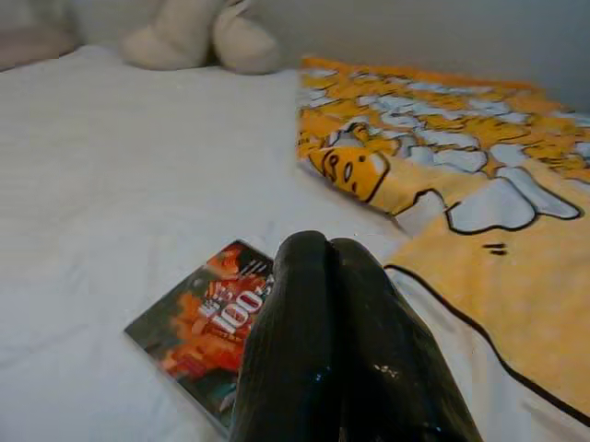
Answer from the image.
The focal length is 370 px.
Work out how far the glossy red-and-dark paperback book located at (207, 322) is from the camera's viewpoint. 32.0 centimeters
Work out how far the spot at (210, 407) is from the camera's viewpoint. 26.6 centimeters
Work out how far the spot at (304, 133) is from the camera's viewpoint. 72.1 centimeters
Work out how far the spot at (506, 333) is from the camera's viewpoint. 30.4 centimeters
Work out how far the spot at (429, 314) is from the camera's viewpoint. 33.1 centimeters
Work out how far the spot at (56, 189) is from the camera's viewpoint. 50.3 centimeters
